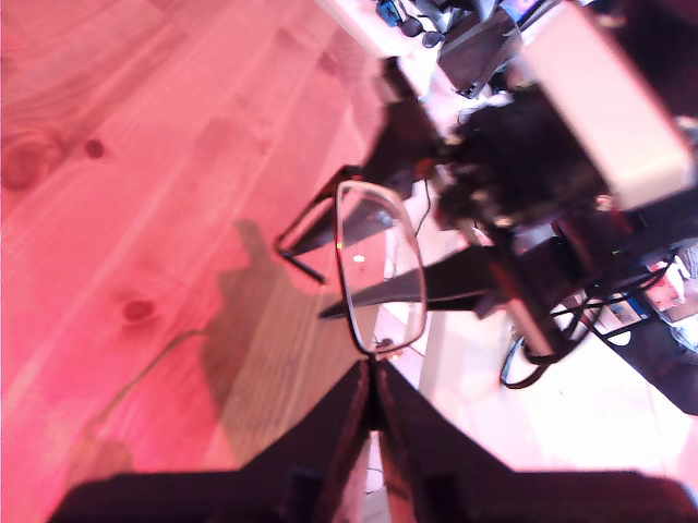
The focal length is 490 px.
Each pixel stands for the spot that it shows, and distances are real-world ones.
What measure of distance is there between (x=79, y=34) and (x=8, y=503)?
0.28m

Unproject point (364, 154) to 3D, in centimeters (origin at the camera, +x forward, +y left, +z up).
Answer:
(47.2, -0.8, 10.9)

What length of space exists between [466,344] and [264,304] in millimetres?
190

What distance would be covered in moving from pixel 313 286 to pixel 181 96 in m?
0.16

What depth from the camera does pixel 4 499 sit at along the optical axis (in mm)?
194

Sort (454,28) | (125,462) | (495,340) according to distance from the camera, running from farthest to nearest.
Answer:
(454,28) → (495,340) → (125,462)

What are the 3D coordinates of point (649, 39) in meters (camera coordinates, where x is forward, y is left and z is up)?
(0.168, -0.100, 0.078)

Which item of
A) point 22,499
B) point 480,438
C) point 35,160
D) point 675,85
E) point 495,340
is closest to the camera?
point 675,85

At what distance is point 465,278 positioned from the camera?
0.21 metres

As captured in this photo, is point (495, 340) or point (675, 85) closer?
point (675, 85)

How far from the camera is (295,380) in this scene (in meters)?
0.31

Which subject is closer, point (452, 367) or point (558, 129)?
point (558, 129)

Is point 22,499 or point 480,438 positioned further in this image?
point 480,438

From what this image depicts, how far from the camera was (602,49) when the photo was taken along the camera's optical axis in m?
0.15

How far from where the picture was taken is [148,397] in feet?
0.81

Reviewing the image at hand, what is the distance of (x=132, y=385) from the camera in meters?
0.24

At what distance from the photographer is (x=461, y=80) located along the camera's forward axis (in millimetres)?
2724

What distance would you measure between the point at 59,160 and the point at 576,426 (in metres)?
0.47

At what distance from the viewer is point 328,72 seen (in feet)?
1.63

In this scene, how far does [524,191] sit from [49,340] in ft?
0.74

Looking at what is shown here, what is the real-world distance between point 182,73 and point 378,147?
8.13 inches

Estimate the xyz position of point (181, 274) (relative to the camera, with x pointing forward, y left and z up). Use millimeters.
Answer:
(289, 102, -4)

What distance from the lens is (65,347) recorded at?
233mm
